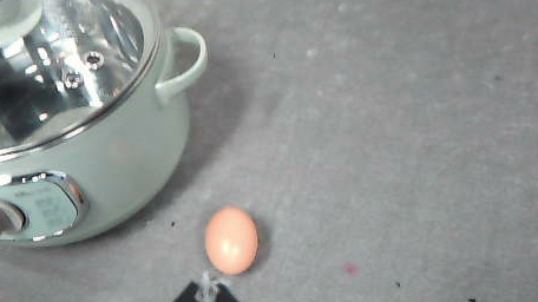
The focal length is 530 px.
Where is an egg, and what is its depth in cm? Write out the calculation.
Location: (233, 241)
Endpoints: (231, 207), (231, 275)
Apparent size = 275 - 207 = 68 px
Actual size ≈ 5.6 cm
Depth = focal length · actual size / apparent size = 530 · 5.6 / 68 = 43.6 cm
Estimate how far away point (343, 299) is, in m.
0.41
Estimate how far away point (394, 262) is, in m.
0.42
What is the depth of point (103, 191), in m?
0.41
